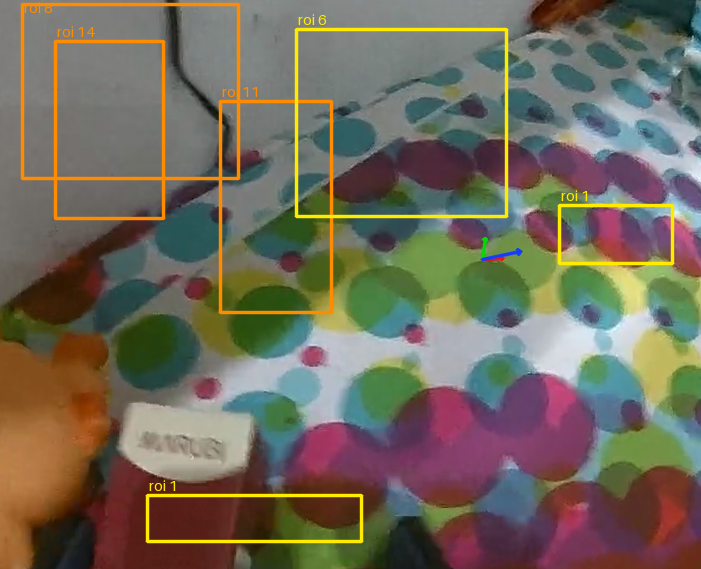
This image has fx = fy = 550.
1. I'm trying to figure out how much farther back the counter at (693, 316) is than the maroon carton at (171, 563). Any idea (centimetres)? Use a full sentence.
The offset in depth of the counter at (693, 316) relative to the maroon carton at (171, 563) is 7.5 cm.
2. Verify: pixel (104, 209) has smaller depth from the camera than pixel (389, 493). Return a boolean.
False
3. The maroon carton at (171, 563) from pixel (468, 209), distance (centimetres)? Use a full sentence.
The maroon carton at (171, 563) and pixel (468, 209) sit about 14.3 cm from each other.
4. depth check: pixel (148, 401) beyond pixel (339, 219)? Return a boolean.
False
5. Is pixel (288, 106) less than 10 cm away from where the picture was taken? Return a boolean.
False
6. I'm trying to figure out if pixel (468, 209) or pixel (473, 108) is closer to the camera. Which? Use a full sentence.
Of pixel (468, 209) and pixel (473, 108), the camera is closer to pixel (468, 209).
